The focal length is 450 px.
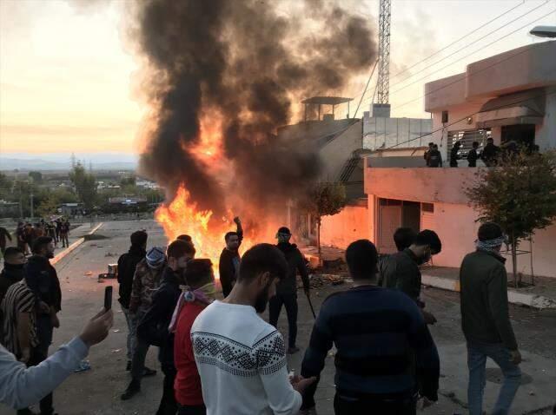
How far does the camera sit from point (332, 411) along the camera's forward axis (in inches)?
176

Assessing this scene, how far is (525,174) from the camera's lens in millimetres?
8906

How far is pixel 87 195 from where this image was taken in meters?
78.9

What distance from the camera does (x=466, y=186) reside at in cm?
1214

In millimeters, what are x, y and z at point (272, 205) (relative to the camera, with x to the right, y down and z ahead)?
(-234, -90, 18594)

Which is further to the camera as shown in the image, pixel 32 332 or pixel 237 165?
pixel 237 165

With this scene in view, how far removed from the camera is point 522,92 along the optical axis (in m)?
13.3

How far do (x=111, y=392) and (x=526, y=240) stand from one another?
9.94 meters

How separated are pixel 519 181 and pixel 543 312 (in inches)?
98.7

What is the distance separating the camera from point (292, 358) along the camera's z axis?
19.8 feet

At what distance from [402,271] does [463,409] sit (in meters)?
1.81

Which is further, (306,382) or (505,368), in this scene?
(505,368)

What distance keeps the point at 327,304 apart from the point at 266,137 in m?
15.3

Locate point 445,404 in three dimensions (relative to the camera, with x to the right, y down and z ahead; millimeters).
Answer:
(1718, 2022, 4613)

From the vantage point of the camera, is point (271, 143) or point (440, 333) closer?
point (440, 333)

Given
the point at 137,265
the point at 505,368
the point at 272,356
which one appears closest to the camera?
the point at 272,356

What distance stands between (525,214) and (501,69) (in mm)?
6593

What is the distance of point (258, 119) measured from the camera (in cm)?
1723

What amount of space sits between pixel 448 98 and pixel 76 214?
4823cm

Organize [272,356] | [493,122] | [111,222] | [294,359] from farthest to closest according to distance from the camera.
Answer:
[111,222] > [493,122] > [294,359] > [272,356]

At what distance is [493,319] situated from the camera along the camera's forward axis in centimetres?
356

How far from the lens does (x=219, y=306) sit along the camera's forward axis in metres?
2.09

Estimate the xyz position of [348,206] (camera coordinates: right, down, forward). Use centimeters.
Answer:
(313, -6, 1984)
